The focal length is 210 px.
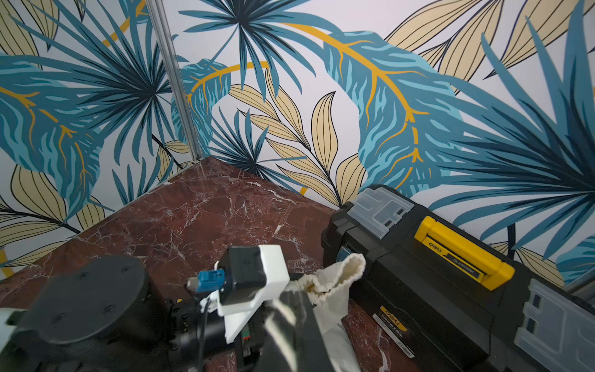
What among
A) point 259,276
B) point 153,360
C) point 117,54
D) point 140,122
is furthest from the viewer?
point 140,122

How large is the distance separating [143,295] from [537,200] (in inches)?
26.79

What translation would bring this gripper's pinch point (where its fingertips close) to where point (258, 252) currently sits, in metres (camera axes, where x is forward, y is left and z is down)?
(0.067, 0.027, 0.000)

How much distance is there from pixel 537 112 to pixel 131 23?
0.99m

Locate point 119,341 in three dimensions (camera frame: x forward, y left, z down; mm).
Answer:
(141, 117, 100)

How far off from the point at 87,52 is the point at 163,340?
71.1 cm

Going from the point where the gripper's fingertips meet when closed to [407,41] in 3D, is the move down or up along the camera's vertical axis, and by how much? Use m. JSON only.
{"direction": "up", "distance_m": 0.311}

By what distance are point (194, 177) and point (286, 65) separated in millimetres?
512

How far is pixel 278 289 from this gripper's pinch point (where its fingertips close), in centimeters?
7.2

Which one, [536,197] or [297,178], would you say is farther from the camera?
[297,178]

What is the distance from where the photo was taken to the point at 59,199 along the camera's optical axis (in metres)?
0.58

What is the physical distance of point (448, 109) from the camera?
17.01 inches

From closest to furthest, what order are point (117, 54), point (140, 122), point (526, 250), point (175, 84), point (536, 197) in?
1. point (536, 197)
2. point (526, 250)
3. point (117, 54)
4. point (140, 122)
5. point (175, 84)

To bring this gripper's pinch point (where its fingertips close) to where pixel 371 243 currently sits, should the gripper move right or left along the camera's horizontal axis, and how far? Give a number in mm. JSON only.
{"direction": "right", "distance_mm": 145}

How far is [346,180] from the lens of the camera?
633 mm

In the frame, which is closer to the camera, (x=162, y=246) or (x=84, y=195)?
(x=162, y=246)

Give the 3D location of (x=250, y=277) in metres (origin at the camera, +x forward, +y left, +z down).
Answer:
(0.146, 0.030, 0.062)

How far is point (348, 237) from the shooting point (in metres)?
0.41

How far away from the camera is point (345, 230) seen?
1.353 ft

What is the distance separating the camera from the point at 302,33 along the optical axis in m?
0.49

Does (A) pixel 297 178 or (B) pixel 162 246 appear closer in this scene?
(B) pixel 162 246

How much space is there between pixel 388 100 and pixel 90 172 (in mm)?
854

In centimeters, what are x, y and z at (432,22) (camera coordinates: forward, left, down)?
(38.2, -25.6, -27.3)

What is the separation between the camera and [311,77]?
534mm

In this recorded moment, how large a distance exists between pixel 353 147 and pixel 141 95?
0.69m

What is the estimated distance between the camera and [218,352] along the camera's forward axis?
7.88 inches

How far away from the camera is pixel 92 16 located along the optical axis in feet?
1.74
